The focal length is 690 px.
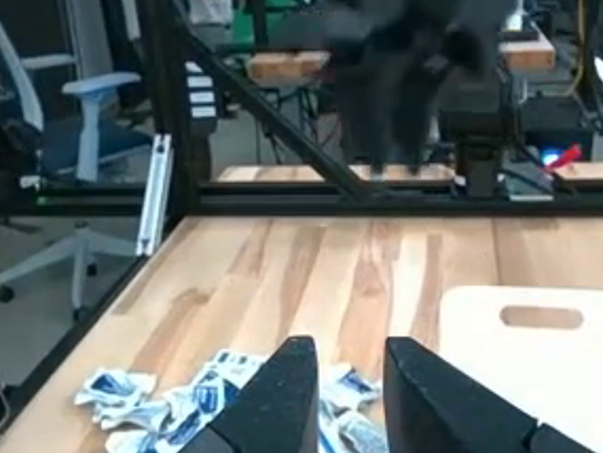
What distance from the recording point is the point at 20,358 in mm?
2060

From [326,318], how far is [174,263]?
210mm

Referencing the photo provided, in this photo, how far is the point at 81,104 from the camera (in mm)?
2149

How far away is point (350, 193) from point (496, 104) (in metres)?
0.199

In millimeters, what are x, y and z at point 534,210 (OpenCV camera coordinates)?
(264, -18, 781)

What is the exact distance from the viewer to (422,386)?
0.289 ft

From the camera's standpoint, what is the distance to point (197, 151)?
0.850 metres

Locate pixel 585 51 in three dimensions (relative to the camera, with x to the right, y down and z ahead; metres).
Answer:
(1.503, -0.924, 3.679)

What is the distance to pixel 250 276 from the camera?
70.2 centimetres

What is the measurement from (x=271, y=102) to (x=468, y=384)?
74.6 centimetres

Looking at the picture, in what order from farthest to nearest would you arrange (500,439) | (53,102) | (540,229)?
(53,102)
(540,229)
(500,439)

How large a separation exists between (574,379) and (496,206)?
414 millimetres

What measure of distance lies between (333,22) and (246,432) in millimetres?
377

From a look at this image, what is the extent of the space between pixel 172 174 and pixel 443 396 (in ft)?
2.545

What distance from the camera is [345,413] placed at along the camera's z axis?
1.572ft

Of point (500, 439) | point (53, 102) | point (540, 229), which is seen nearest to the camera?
point (500, 439)

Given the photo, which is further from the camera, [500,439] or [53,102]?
[53,102]

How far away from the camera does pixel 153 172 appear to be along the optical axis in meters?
0.809

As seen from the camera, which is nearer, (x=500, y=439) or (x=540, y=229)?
(x=500, y=439)

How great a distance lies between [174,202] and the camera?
849 millimetres

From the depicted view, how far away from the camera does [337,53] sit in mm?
427

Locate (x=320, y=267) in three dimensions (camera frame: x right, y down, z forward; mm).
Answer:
(19, 43, 706)
